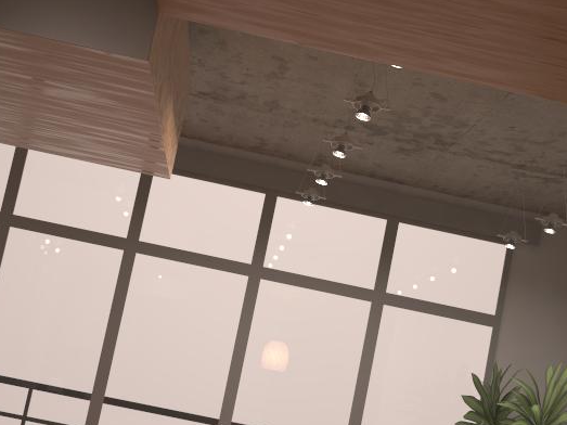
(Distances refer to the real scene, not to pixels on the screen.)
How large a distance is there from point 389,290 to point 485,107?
99.3 inches

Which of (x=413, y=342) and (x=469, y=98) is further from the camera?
(x=413, y=342)

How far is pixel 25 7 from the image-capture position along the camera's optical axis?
132 inches

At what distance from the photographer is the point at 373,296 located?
774cm

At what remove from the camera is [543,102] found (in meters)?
5.31

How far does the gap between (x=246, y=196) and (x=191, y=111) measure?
3.55 feet

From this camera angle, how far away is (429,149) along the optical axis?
6694 mm

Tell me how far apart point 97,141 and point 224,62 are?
1.18m

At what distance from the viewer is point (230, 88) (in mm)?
6225

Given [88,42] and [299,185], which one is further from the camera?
[299,185]

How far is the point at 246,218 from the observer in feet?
25.5

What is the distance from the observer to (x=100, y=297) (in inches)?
298

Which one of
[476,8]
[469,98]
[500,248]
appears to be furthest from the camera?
[500,248]

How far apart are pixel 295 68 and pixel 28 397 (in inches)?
140

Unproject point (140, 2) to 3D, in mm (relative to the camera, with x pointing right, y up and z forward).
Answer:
(-502, 734, 3396)

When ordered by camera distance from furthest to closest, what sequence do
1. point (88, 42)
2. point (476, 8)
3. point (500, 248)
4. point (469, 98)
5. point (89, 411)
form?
point (500, 248), point (89, 411), point (469, 98), point (88, 42), point (476, 8)

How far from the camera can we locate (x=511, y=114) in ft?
18.4

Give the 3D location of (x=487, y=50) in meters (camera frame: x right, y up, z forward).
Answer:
(0.66, 0.52, 3.12)

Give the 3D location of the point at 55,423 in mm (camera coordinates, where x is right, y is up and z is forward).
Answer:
(-1781, -1648, 7389)

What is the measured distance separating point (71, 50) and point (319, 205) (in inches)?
179

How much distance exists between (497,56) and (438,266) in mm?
4800

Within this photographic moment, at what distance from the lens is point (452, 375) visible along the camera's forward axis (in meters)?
7.70

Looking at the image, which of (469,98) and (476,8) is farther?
(469,98)
